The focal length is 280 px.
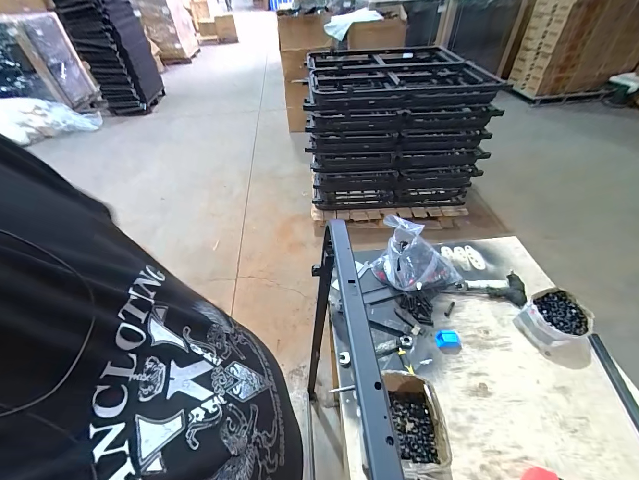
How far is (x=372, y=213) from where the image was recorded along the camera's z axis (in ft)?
6.781

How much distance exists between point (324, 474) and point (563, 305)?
41.36 inches

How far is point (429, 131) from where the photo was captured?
5.637ft

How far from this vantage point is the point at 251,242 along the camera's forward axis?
6.852ft

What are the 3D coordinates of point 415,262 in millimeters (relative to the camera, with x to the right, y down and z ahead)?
(270, 63, 787)

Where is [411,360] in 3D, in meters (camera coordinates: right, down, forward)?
(0.211, 0.278, 0.644)

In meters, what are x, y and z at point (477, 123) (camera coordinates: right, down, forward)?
(0.965, -0.707, 1.703)

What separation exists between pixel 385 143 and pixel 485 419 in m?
1.527

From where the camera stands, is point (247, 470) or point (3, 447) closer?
point (3, 447)

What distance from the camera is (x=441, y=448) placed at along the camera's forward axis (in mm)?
496

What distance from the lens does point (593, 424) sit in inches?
21.97

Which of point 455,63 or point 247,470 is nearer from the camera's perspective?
point 247,470

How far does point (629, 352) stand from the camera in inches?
70.18

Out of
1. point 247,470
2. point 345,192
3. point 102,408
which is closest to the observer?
point 102,408

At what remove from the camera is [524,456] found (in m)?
0.524

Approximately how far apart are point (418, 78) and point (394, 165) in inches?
31.38

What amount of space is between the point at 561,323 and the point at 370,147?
137.2 centimetres

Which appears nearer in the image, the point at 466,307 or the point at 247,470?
the point at 247,470

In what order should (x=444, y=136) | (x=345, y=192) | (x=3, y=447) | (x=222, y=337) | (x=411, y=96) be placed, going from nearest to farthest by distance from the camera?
(x=3, y=447) < (x=222, y=337) < (x=411, y=96) < (x=444, y=136) < (x=345, y=192)

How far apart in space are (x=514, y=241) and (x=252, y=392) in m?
0.949

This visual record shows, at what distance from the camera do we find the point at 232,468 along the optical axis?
22.4 cm

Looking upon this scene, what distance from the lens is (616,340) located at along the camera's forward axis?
1839mm

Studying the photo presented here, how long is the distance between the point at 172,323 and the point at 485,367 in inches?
26.58
